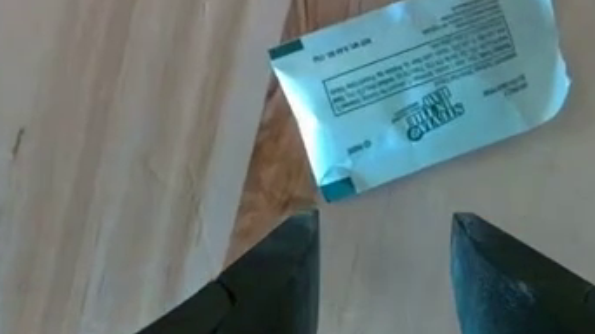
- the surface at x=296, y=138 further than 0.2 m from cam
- no
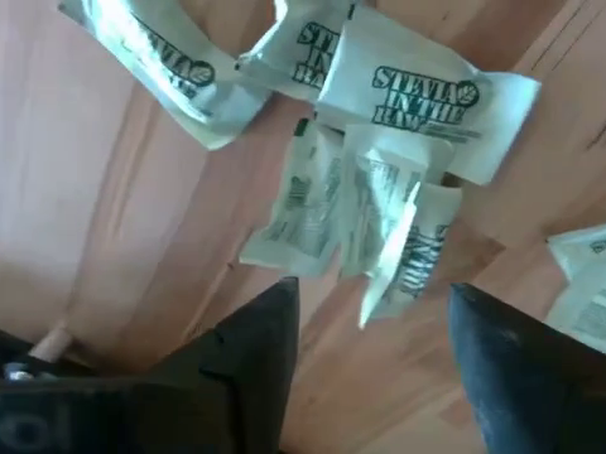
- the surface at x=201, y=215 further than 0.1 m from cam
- yes
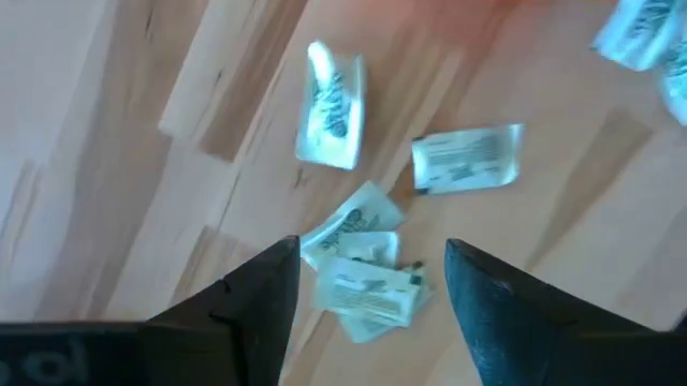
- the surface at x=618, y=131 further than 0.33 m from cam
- no
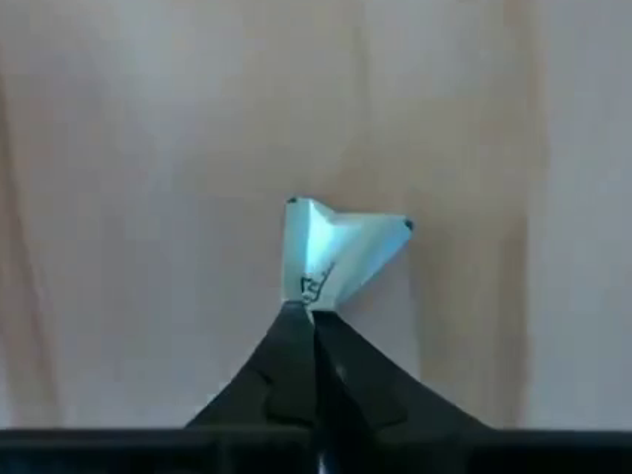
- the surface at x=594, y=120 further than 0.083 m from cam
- yes
